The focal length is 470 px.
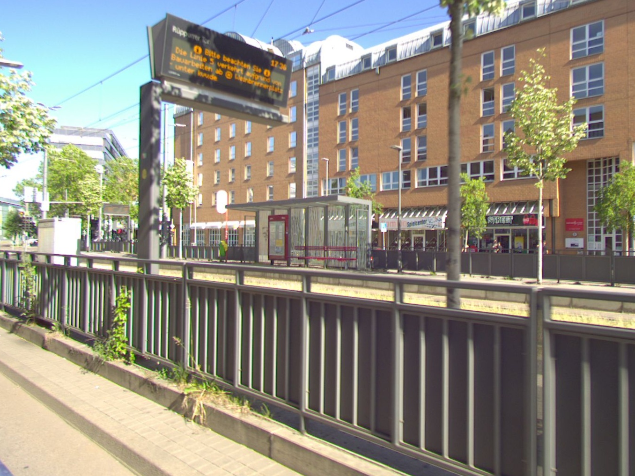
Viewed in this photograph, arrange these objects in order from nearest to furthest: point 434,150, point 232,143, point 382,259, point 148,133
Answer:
point 148,133
point 382,259
point 434,150
point 232,143

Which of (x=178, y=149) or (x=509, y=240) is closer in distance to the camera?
(x=509, y=240)

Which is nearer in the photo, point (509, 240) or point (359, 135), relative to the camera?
point (509, 240)

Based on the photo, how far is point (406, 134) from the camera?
1595 inches

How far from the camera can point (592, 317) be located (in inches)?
333

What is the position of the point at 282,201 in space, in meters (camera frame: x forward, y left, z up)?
(19.03, 1.38, 1.42)

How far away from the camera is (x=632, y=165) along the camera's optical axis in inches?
893

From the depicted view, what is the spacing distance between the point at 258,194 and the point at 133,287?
4152cm

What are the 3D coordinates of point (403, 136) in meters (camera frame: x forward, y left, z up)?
(40.78, -7.68, 8.71)

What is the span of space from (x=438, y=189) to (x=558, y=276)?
2572 cm

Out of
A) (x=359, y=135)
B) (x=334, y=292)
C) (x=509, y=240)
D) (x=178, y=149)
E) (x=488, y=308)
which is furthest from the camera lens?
(x=178, y=149)

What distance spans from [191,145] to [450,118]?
67.8 meters

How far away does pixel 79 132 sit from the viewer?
2666cm

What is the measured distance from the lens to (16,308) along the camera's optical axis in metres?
7.36

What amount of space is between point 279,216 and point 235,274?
153 inches

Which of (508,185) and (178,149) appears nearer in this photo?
(508,185)

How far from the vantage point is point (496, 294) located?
11090 millimetres

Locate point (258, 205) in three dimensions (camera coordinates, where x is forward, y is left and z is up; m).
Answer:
(55.92, 6.92, 3.78)

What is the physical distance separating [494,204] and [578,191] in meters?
6.12

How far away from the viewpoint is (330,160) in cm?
4729

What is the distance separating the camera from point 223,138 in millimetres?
61386

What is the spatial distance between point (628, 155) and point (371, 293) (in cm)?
2447

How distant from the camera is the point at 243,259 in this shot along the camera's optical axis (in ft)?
80.4
